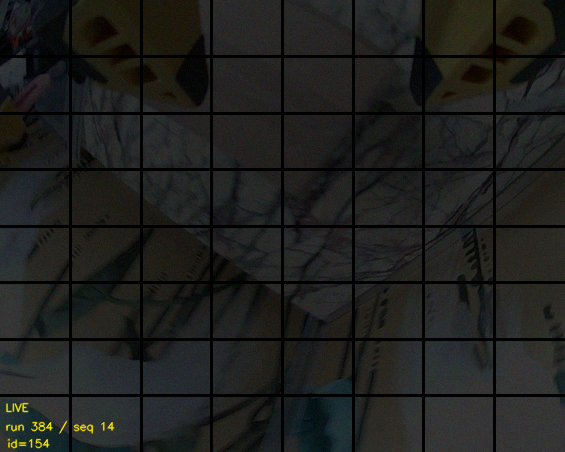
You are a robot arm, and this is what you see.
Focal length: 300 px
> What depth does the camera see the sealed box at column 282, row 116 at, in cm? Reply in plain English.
Roughly 19.4 centimeters from the viewpoint.
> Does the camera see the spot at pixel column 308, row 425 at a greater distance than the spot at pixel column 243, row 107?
Yes.
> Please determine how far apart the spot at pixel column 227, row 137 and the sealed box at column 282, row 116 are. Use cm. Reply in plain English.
I get 5.1 centimeters.
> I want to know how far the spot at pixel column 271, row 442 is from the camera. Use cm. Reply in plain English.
It's about 45.3 centimeters away.
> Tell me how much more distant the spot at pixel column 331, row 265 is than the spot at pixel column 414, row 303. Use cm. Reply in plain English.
By about 7.8 centimeters.
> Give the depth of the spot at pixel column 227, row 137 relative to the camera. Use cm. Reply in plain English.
Maybe 21.8 centimeters.
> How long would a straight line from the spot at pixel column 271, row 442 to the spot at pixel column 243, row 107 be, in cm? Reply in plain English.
roughly 55.5 centimeters
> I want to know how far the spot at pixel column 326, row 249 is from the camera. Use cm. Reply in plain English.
Somewhere near 49.6 centimeters.
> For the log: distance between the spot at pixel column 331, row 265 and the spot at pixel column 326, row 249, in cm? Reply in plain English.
Close to 3.8 centimeters.
